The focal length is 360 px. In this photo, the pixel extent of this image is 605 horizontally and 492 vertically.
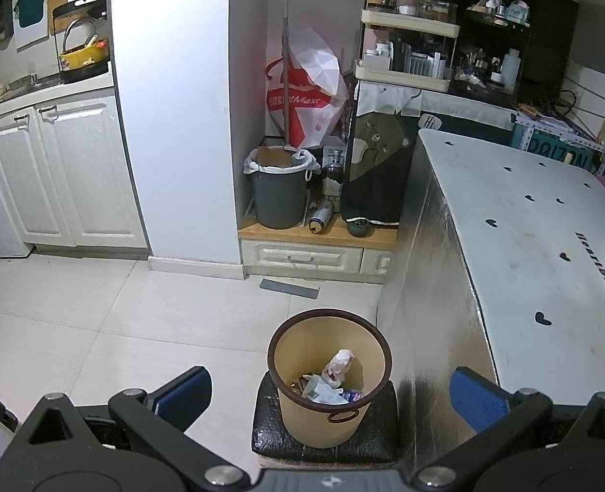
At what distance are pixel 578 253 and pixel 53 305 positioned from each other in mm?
1968

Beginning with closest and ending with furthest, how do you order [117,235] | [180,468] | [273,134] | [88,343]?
1. [180,468]
2. [88,343]
3. [117,235]
4. [273,134]

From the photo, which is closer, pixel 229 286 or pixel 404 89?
pixel 404 89

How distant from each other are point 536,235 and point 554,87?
1.191 m

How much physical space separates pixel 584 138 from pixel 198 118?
1416 mm

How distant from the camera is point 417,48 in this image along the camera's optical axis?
1.079m

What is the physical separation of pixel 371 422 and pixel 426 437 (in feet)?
0.848

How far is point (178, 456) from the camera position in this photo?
0.063 m

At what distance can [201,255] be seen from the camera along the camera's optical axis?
154.2cm

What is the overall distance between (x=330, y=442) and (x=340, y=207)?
38.60 inches

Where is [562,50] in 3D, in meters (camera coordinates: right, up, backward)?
(1.144, 0.947, -1.159)

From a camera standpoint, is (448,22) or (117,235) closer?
(448,22)

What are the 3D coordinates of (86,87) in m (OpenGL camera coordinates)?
(-0.817, 0.618, -1.100)

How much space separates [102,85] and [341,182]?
102.3cm

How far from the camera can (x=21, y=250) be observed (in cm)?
164.9

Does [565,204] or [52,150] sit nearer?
[565,204]

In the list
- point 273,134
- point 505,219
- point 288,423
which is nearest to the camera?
point 505,219

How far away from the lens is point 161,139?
1.221 meters

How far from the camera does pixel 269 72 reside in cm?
153.1

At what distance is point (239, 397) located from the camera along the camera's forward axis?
3.710 feet

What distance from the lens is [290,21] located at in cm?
137.4

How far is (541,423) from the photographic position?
0.238ft

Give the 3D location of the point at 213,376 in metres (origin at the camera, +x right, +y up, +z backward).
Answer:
(-0.321, -0.452, -1.195)
